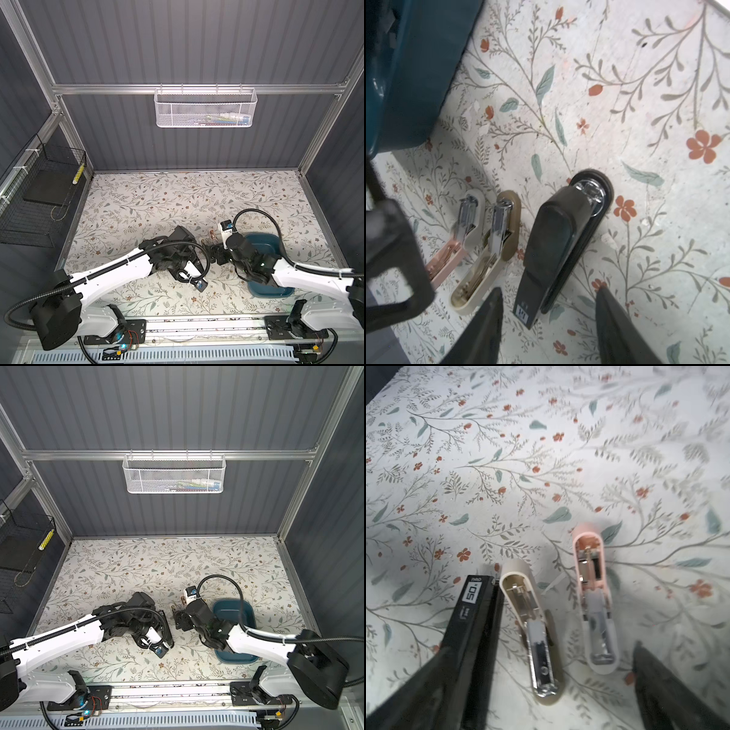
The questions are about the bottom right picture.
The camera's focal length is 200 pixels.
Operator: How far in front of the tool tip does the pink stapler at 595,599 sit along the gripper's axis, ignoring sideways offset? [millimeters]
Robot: 69 millimeters
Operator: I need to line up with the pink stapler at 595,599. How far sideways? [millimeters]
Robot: 44 millimeters right
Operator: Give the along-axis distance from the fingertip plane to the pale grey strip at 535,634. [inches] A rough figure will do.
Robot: 2 inches
